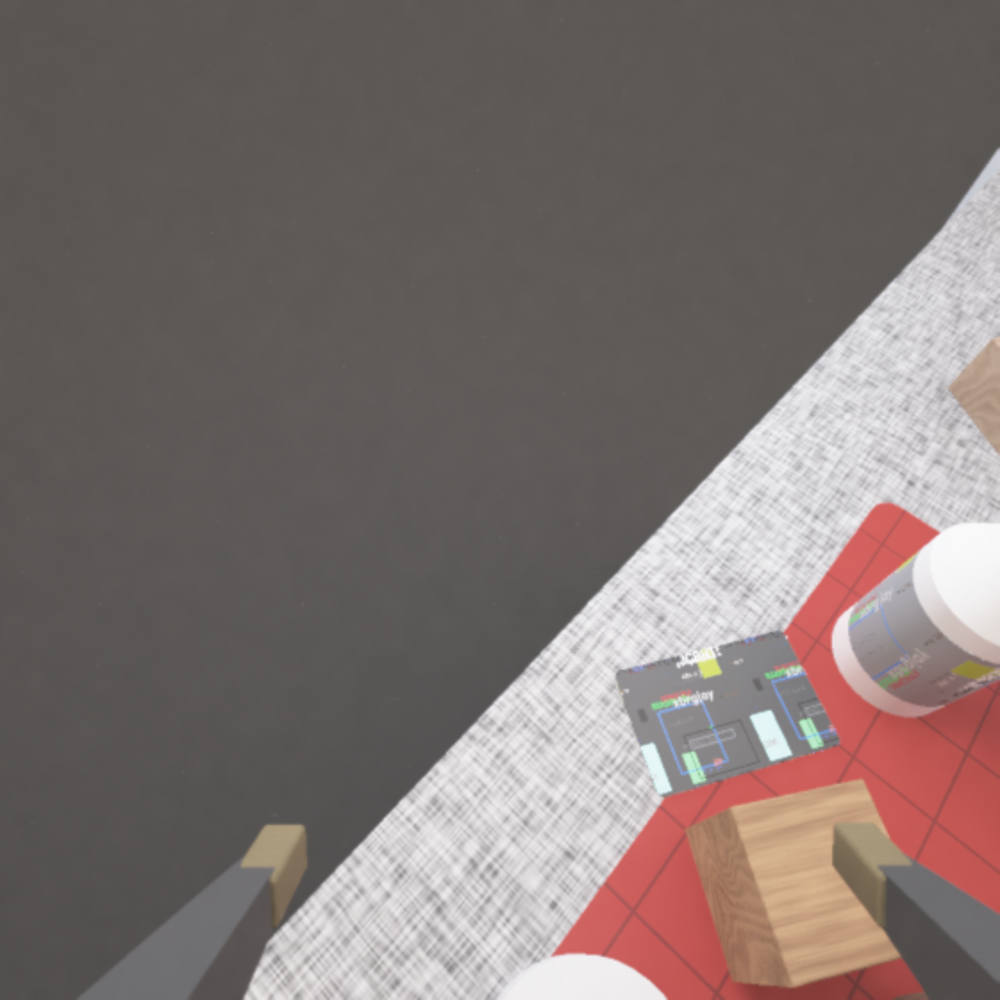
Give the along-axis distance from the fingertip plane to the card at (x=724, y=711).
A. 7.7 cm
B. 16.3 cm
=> B.
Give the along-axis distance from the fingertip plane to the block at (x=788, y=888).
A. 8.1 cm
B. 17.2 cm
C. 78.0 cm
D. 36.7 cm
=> A.
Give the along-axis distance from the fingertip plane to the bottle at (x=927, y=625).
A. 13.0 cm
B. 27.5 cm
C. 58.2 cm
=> A.
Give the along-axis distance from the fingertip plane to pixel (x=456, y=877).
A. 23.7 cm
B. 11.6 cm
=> B.
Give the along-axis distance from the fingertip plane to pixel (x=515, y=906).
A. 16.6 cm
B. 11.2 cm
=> B.
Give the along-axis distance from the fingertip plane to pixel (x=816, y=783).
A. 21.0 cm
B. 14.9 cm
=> B.
